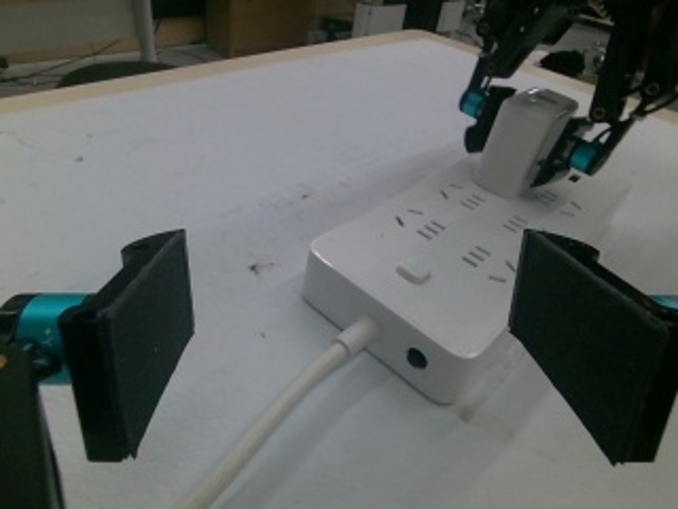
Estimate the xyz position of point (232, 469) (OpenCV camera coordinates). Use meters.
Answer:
(-0.034, 0.069, 0.144)

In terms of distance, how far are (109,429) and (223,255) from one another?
173 millimetres

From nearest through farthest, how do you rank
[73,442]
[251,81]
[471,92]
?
[73,442]
[471,92]
[251,81]

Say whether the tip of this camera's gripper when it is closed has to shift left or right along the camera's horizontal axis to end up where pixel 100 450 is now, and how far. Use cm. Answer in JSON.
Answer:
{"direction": "left", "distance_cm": 4.0}

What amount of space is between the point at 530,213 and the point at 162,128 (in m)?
0.261

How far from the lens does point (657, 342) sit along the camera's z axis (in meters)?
0.069

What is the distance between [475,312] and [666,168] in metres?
0.323

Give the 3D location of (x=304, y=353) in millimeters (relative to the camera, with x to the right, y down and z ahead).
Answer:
(-15, 42, 197)

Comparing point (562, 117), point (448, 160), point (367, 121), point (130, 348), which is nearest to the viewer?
point (130, 348)

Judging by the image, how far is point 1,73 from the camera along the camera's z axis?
1.825 metres

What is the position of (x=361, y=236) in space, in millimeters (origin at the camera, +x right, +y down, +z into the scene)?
(10, -8, 216)

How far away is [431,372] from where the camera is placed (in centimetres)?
18.0

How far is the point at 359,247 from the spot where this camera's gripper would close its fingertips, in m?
0.096

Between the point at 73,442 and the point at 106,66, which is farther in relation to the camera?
the point at 106,66

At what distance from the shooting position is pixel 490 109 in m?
0.272

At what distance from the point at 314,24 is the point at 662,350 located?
3112 millimetres

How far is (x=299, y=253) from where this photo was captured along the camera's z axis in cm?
24.7

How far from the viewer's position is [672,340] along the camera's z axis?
2.68 inches

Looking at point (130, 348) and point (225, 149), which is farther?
point (225, 149)

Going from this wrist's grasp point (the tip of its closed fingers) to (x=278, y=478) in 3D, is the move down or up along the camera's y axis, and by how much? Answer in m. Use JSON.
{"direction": "down", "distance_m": 0.068}

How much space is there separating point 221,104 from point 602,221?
0.965 ft

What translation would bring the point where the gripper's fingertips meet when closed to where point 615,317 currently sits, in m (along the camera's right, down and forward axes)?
(0.043, 0.003, -0.036)

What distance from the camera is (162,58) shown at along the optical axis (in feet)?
7.479

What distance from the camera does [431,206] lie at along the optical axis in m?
0.246

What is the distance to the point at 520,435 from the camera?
0.595ft

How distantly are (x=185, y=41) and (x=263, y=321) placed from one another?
2.687 m

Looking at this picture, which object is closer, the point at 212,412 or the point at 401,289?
the point at 212,412
